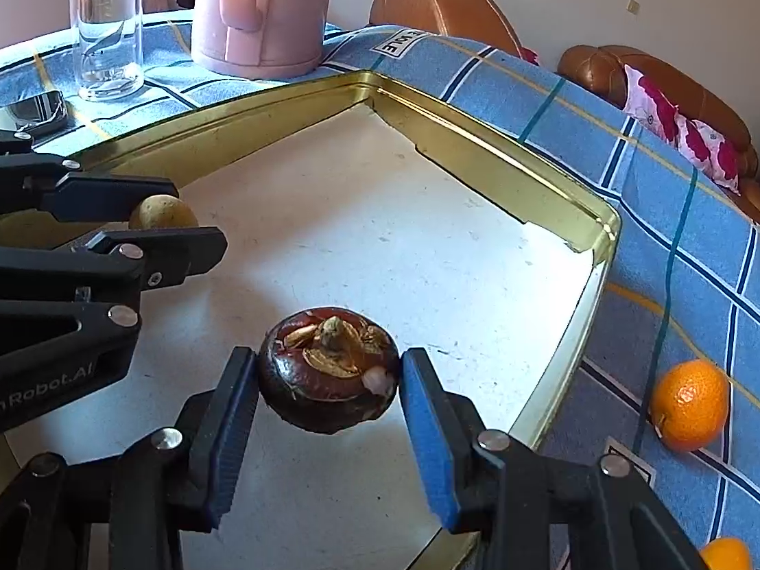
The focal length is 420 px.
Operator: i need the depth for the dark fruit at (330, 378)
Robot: 104 mm
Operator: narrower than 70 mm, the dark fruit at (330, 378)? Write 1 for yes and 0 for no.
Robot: 1
